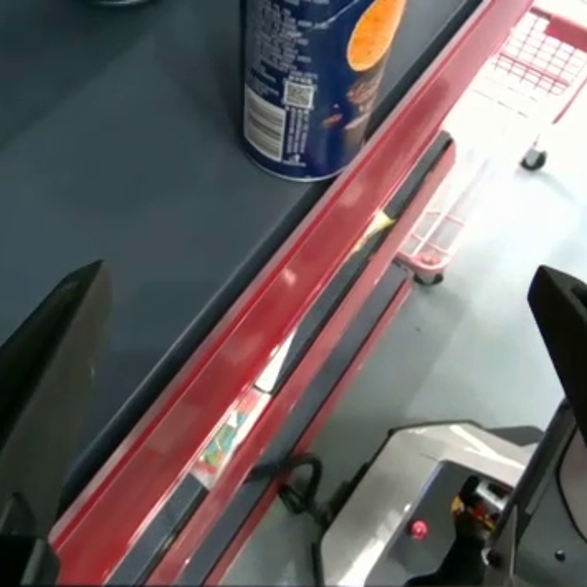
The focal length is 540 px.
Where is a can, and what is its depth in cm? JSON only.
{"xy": [314, 40], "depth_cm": 20.2}
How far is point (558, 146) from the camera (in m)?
1.606
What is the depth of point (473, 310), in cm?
134.7
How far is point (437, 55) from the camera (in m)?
0.327
